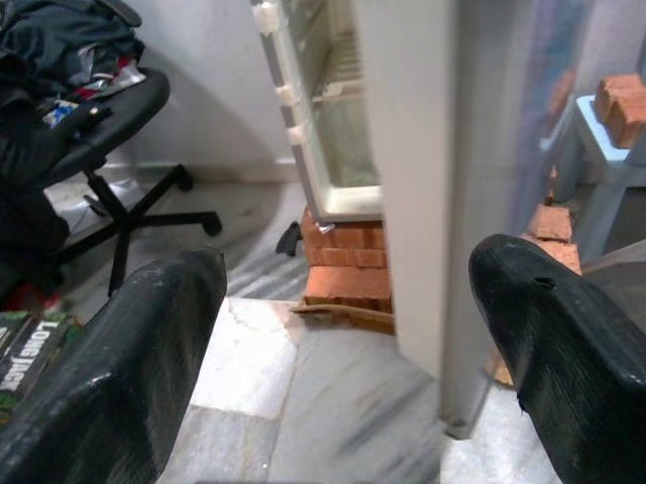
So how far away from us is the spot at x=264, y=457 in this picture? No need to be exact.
0.79 m.
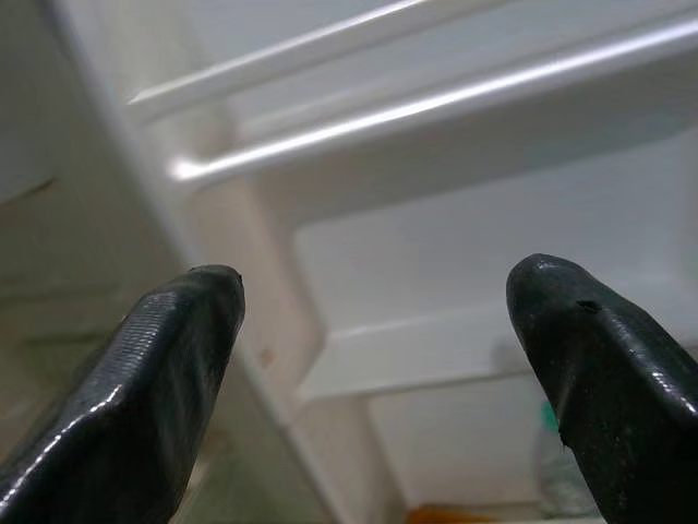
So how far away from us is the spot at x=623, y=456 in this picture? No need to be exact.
0.07 m.
